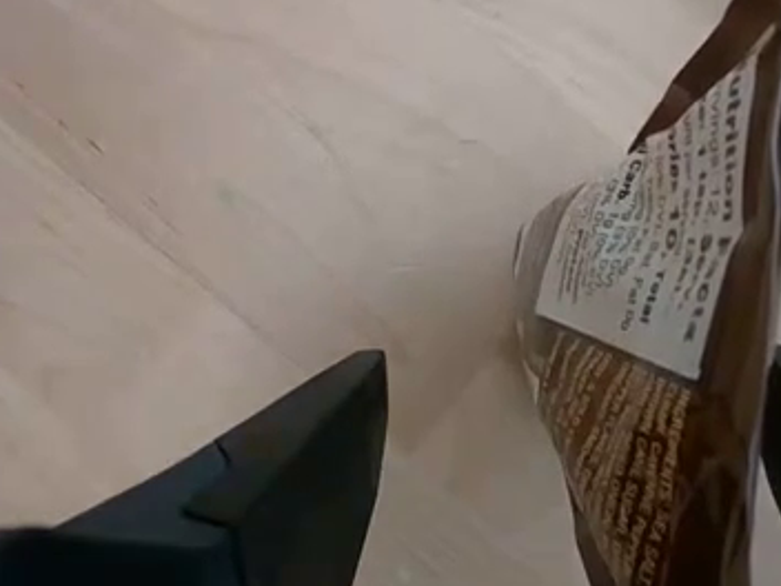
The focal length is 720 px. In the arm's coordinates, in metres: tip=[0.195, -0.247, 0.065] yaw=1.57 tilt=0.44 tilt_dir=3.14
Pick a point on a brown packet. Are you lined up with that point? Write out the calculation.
Brown packet: pixel (651, 251)
Going straight down, the gripper lands at: (566, 377)
Offset right in the picture ~ 0.010 m
Offset up in the picture ~ 0.017 m
Picture right, in the arm's axes = (cos(yaw), sin(yaw)) = (cos(1.57), sin(1.57)) = (0.001, 1.000)
Picture up, in the arm's axes = (-sin(yaw), cos(yaw)) = (-1.000, 0.001)
Move = offset right * picture right + offset up * picture up = 0.010 * (0.001, 1.000) + 0.017 * (-1.000, 0.001) = (-0.017, 0.010) m
New position = tip + move = (0.195, -0.247) + (-0.017, 0.010) = (0.178, -0.237) m
Length of the move = sqrt((-0.017)**2 + 0.010**2) = 0.01972 m
Lined up (within 0.02 m)? 0.01972 < 0.02, so yes
